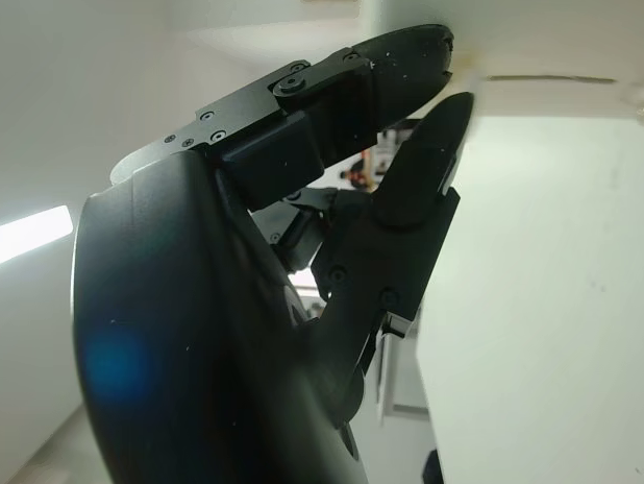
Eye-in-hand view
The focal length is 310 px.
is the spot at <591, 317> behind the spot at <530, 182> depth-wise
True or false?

False

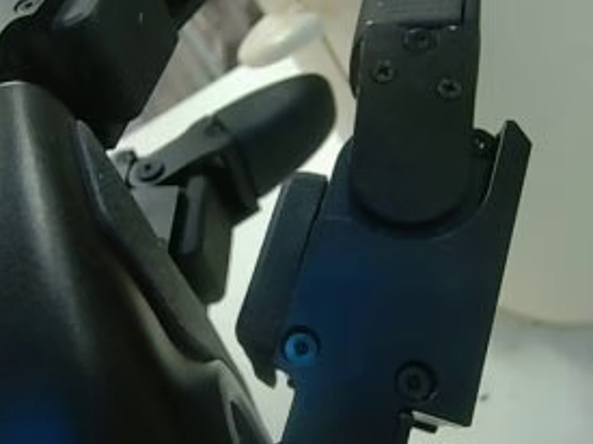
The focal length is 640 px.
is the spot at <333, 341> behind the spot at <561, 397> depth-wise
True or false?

False

